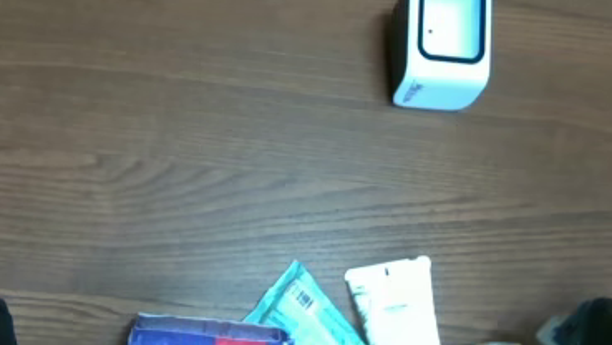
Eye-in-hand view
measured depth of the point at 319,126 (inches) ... 21.5
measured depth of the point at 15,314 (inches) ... 16.9
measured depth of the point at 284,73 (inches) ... 21.9
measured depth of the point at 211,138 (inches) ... 20.3
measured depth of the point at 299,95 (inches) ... 21.7
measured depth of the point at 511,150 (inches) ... 23.3
